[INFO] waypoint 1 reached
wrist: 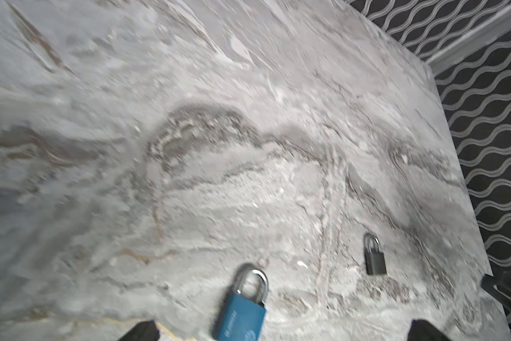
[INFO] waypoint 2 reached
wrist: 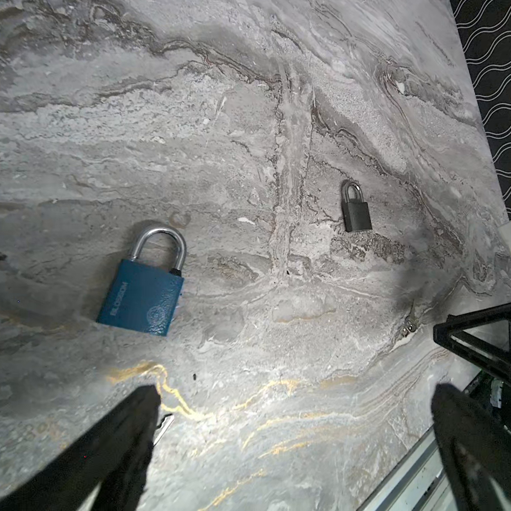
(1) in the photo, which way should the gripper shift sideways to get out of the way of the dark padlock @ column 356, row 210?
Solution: left
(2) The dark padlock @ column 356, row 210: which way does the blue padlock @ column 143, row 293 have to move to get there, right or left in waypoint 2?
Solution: right
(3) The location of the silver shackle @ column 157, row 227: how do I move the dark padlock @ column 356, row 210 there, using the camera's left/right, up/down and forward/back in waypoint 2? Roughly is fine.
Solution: 6 inches left, then 1 inch down, then 4 inches back
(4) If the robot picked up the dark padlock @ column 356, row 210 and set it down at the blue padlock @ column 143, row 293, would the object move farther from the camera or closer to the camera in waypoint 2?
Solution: closer
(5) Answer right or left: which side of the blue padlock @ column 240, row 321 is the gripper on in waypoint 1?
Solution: right
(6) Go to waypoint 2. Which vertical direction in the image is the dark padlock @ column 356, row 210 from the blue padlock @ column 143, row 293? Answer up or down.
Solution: up
